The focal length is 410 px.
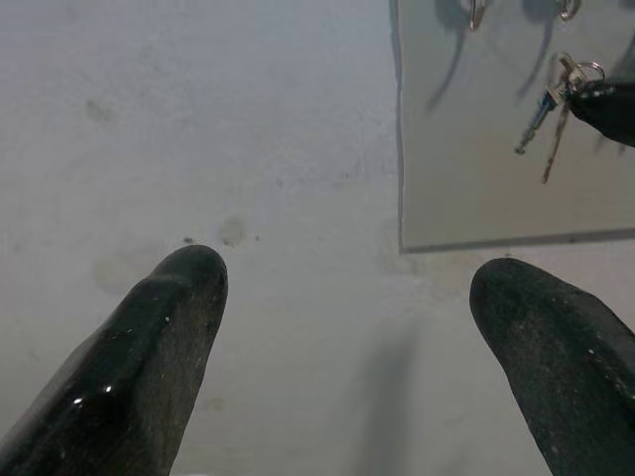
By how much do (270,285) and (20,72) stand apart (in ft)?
0.815

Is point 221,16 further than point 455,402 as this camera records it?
No

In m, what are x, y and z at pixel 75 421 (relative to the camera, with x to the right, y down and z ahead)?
(-0.032, 0.024, 0.052)

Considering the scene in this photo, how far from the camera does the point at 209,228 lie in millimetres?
333

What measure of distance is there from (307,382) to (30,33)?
0.358 metres

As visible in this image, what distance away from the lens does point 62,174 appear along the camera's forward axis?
1.048 ft

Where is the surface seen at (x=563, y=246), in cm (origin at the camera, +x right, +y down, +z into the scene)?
(19.8, 0.7, 32.8)

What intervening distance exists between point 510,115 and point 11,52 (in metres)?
0.367

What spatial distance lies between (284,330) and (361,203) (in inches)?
5.36

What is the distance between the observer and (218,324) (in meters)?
0.100

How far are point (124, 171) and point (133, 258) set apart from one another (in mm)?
76

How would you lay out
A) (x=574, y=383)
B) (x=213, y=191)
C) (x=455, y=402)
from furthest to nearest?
(x=455, y=402) > (x=213, y=191) > (x=574, y=383)

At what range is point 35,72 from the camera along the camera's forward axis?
294 mm

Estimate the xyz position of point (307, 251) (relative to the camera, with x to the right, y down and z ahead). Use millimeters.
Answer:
(-13, 11, 338)

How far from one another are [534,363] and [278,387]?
0.340m

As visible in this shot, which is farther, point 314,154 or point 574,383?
point 314,154

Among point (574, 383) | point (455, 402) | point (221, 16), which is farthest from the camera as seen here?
point (455, 402)

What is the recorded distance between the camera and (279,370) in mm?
378

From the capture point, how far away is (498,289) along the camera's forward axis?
89 millimetres

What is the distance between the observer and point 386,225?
0.328 meters

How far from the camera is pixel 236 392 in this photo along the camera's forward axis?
38.7 cm

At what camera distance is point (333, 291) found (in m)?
0.350
